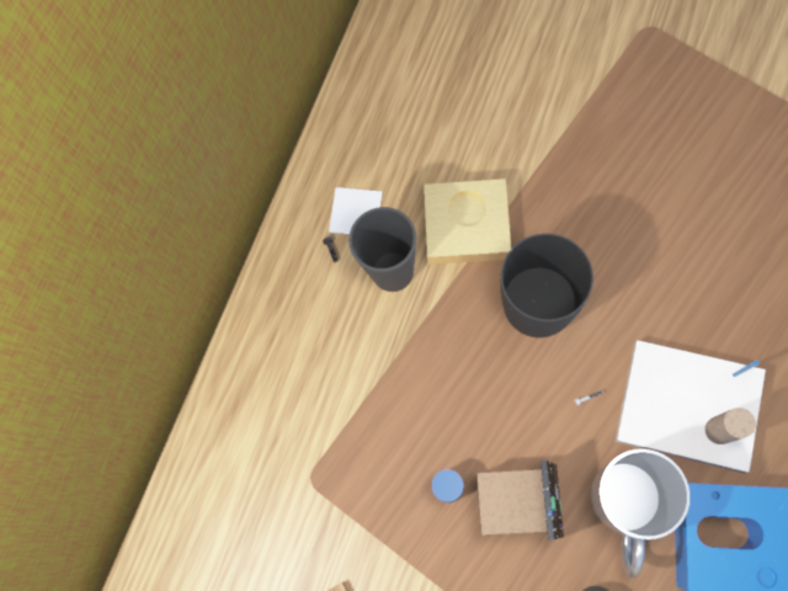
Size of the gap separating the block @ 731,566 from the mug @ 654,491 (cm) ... 1.0
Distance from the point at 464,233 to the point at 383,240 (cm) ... 8.7
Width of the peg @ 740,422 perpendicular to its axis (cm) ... 2.8
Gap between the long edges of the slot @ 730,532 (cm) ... 2.9
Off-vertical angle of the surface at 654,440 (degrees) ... 90
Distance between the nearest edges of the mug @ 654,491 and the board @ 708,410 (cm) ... 1.6
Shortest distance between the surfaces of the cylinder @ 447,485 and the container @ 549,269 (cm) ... 15.9
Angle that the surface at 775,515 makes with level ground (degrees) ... 0
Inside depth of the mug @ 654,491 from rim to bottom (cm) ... 9.9
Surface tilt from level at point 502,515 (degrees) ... 0
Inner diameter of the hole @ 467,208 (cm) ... 4.2
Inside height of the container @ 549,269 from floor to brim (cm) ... 9.4
